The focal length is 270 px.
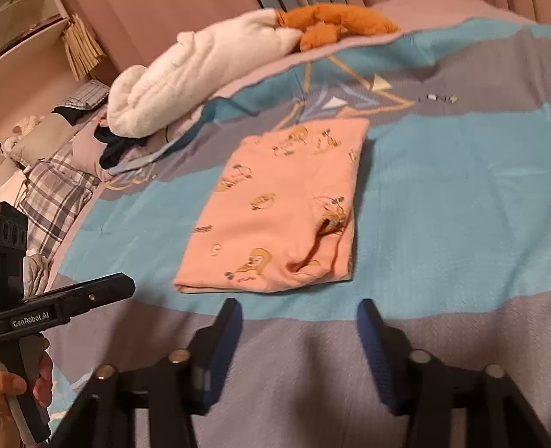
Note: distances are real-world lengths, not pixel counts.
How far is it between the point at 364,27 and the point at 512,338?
65.4cm

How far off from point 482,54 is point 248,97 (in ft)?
1.417

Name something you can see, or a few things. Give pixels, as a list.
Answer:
- plaid cloth (54, 197)

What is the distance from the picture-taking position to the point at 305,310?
18.4 centimetres

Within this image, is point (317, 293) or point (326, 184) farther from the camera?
point (326, 184)

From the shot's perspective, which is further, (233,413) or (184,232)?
(184,232)

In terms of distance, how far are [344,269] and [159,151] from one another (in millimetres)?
623

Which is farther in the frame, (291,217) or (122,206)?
(122,206)

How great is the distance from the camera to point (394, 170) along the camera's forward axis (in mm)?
236

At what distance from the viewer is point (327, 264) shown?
0.184 m

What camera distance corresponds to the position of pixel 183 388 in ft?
0.212

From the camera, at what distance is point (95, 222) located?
0.585 m

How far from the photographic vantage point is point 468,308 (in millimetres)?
124

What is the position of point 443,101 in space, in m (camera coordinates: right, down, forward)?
(0.219, -0.169, 0.277)

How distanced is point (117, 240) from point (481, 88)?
25.89 inches

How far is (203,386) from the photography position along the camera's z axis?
67 mm

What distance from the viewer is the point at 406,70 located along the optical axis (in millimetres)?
342

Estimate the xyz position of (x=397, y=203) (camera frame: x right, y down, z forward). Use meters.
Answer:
(0.103, -0.018, 0.209)
